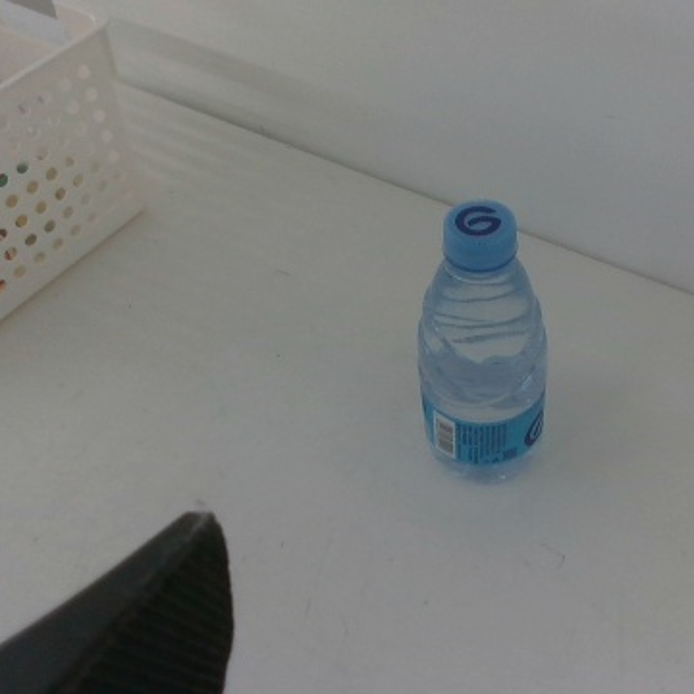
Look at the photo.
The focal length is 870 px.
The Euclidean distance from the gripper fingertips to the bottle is 27.8 cm.
